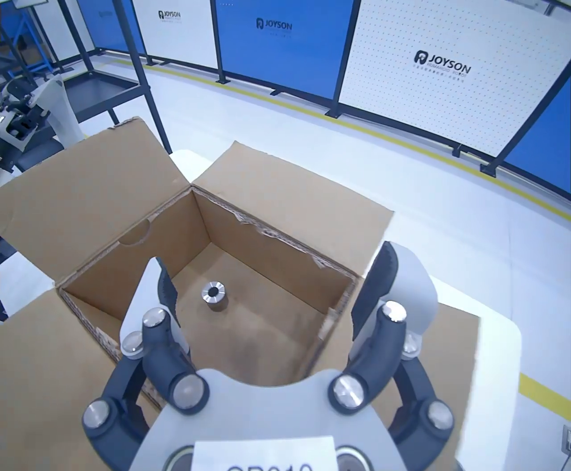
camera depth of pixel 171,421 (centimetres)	5
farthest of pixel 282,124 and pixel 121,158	pixel 282,124
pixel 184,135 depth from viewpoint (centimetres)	180
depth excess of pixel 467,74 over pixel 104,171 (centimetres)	111
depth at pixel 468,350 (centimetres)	19
